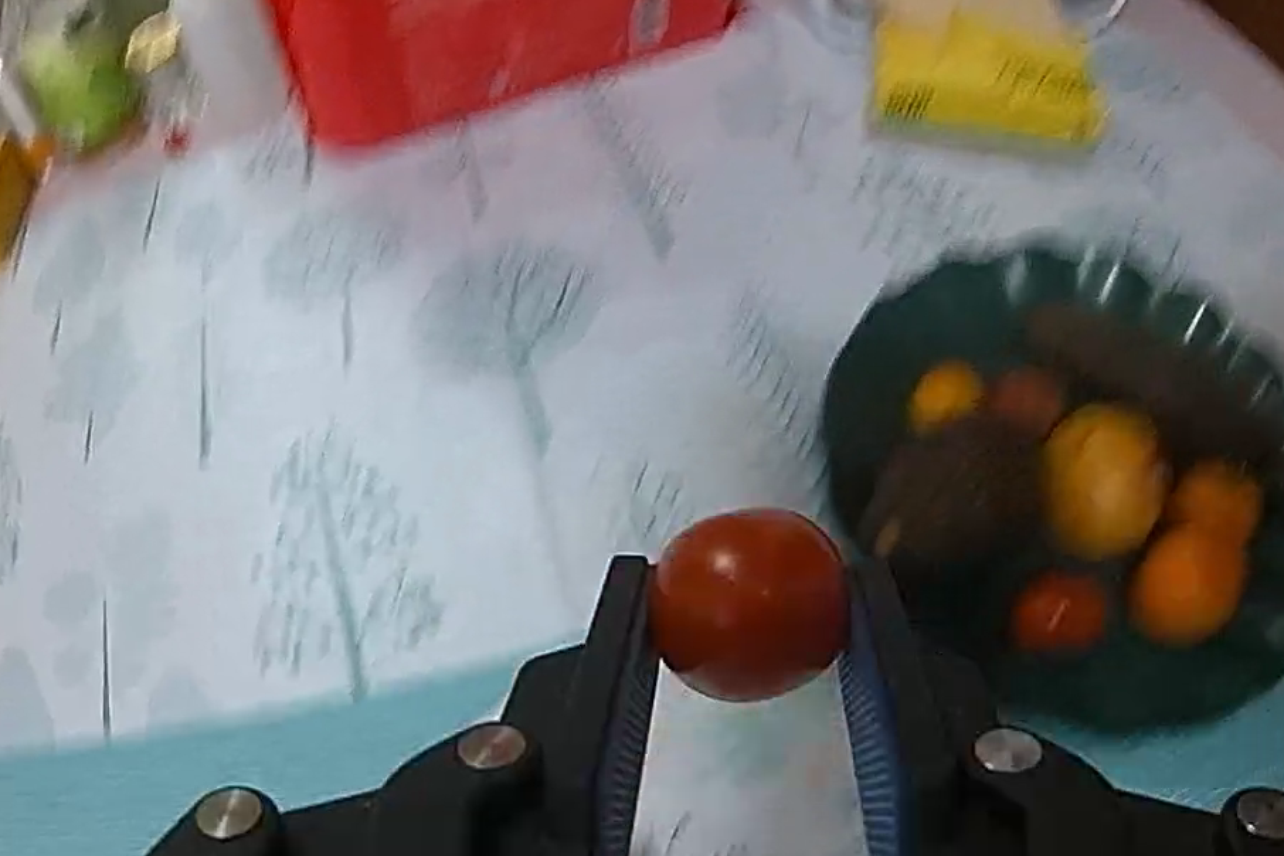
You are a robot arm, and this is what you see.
### Which way should the wrist camera pan, left or right, to bring the green dish at (963,309) to the middle of the image?
right

### In the picture, is moving to the green dish at (963,309) from the centre a move away from or towards the left edge?
away from

### Dragging the mouse pointer from the small red tomato at (750,597) to the yellow tissue pack at (970,72) in this image, which way would it move, right or left?
right

### A robot ignoring depth compares the image sizes of the small red tomato at (750,597) and the yellow tissue pack at (970,72). Would it overestimate or underestimate the true size of the small red tomato at (750,597) relative to the yellow tissue pack at (970,72)?
overestimate

### Which sideways nudge to the small red tomato at (750,597) is the risky one with the yellow tissue pack at (970,72) nearby, right or left from the camera's view?
right

### If a lidar swept both from the same distance, which of the yellow tissue pack at (970,72) or the small red tomato at (750,597) would it hit with fewer beams?
the small red tomato

